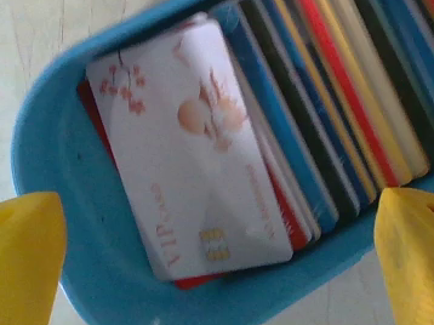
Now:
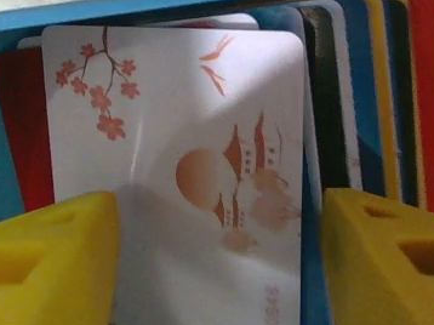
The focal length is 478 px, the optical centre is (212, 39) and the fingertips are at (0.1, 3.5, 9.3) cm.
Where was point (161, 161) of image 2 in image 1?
[168, 116]
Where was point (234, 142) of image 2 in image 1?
[202, 90]
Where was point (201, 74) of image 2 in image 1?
[174, 59]
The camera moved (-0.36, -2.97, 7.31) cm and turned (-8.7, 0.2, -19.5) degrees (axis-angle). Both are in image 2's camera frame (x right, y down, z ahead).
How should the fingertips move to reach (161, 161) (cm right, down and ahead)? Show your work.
Match in image 1: (168, 116)
Lens distortion: small
With the camera's turn undone = (168, 116) rotated by (8.7, -0.2, 19.5) degrees = (156, 25)
Disparity in y = 25 − 161 = -136 px
Pixels from centre = 25 − 39 = -14 px
Depth = (focal length × move down − pixels from centre × move ahead) / disparity = (478 × (-2.97) − (-14) × 7.31) / (-136) = (-1419.66 − (-102.34)) / (-136) = -1317.32 / (-136) = 9.7 cm
Right of the camera = (x − centre x) × depth / focal length = (161 − 212) × 9.7 / 478 = -1.0 cm
Down from the camera = (y − centre y) × depth / focal length = (161 − 39) × 9.7 / 478 = 2.5 cm
Offset = (right, down, depth) − fingertips = (-1.0, 2.5, 9.7) − (0.1, 3.5, 9.3) = (-1.1, -1.0, 0.4) cm
Between the fingers? maybe
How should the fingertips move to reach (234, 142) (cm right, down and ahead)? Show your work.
Match in image 1: (202, 90)
Lens distortion: small
With the camera's turn undone = (202, 90) rotated by (8.7, -0.2, 19.5) degrees = (196, 12)
Disparity in y = 12 − 142 = -130 px
Pixels from centre = 12 − 39 = -27 px
Depth = (focal length × move down − pixels from centre × move ahead) / disparity = (478 × (-2.97) − (-27) × 7.31) / (-130) = (-1419.66 − (-197.37)) / (-130) = -1222.29 / (-130) = 9.4 cm
Right of the camera = (x − centre x) × depth / focal length = (234 − 212) × 9.4 / 478 = 0.4 cm
Down from the camera = (y − centre y) × depth / focal length = (142 − 39) × 9.4 / 478 = 2.0 cm
Offset = (right, down, depth) − fingertips = (0.4, 2.0, 9.4) − (0.1, 3.5, 9.3) = (0.3, -1.5, 0.1) cm
Between the fingers? maybe
